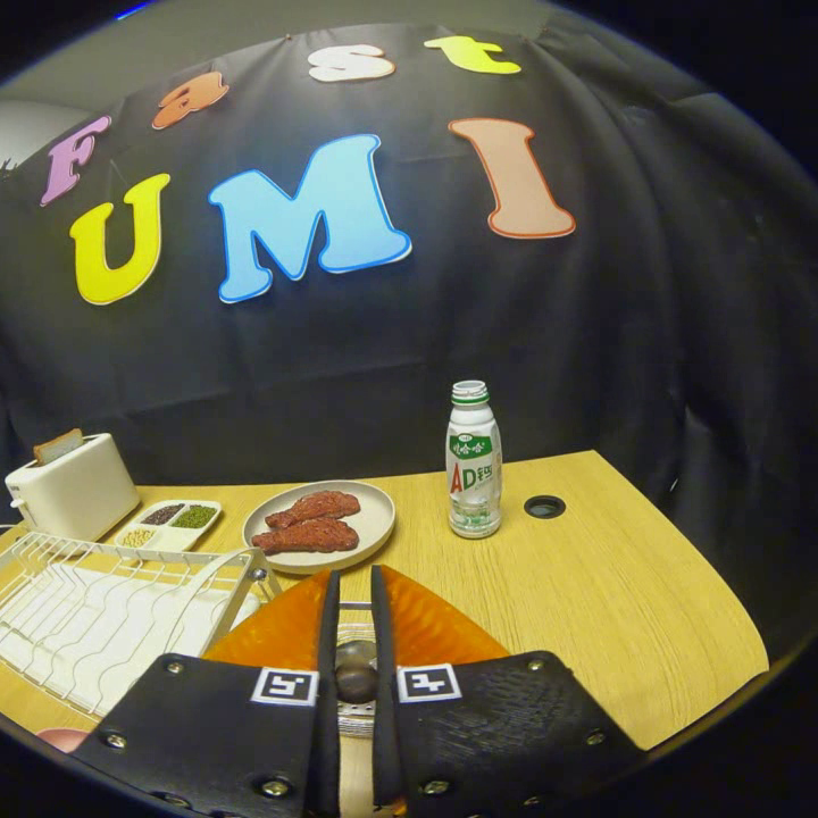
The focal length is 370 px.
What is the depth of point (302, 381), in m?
0.608
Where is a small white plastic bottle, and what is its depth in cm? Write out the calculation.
Pixel: (472, 460)
Opposite edges: (445, 458), (501, 458)
Apparent span = 501 - 445 = 56 px
Physical span: about 5.8 cm
Distance from the camera = focal length * physical span / apparent span = 370 * 5.8 / 56 = 38.3 cm
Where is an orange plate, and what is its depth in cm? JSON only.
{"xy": [427, 628], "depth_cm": 9.2}
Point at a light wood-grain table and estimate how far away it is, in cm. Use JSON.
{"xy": [595, 602], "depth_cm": 24.8}
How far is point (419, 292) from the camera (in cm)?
52.2
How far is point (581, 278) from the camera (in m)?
0.480
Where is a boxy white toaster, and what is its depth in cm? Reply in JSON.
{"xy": [74, 486], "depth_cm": 45.3}
